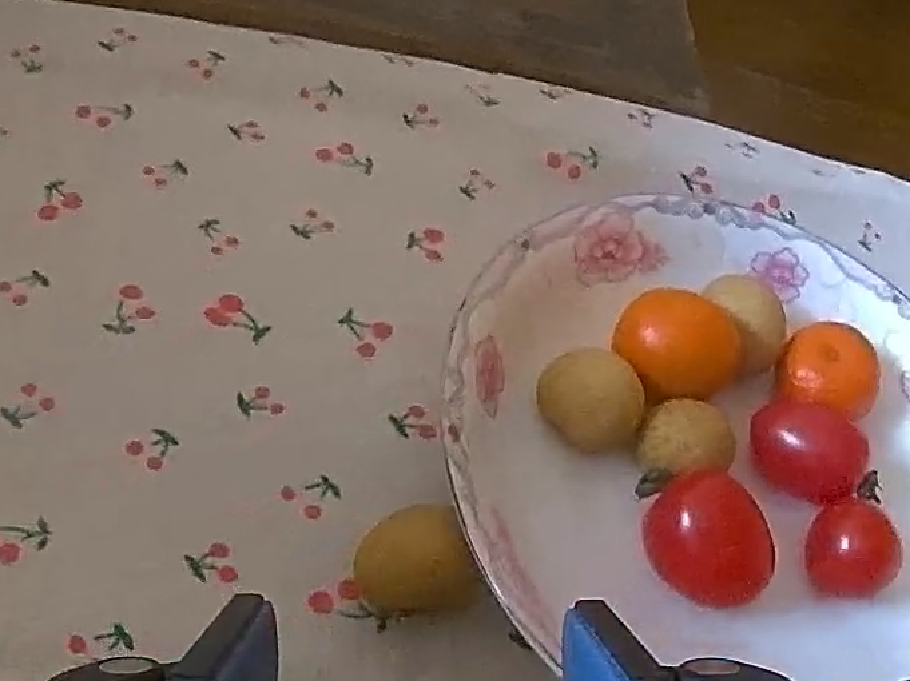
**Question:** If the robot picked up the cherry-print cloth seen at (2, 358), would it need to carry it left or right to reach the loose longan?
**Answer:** right

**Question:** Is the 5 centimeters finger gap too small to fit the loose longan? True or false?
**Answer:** false

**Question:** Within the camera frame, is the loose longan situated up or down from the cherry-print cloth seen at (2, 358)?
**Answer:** down

